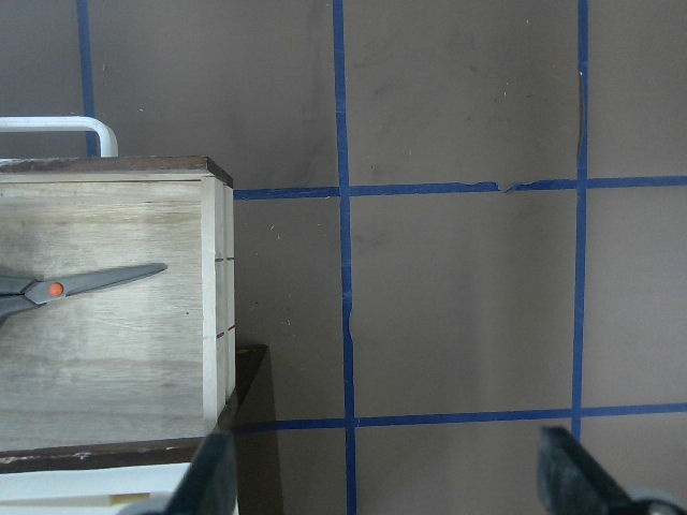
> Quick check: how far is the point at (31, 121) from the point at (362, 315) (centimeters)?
Around 32.3 centimeters
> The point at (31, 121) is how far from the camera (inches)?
Around 13.4 inches
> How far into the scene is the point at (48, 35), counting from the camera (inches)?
Around 18.5 inches
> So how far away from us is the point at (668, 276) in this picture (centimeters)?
Around 50.8 centimeters
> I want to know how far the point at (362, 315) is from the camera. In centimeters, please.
Around 50.5 centimeters
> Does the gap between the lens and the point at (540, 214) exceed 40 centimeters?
Yes
